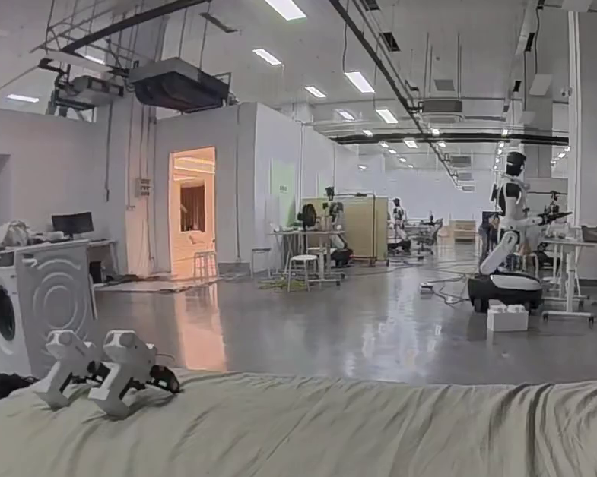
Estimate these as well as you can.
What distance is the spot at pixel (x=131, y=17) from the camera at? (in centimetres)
approx. 547.0 centimetres

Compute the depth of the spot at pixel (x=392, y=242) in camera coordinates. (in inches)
approx. 274.5 inches

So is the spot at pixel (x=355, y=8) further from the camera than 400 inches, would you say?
no

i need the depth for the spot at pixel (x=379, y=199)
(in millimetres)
approx. 7108 millimetres

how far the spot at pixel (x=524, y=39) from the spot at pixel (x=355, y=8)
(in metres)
approx. 2.736 metres

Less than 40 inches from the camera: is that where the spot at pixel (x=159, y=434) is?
yes

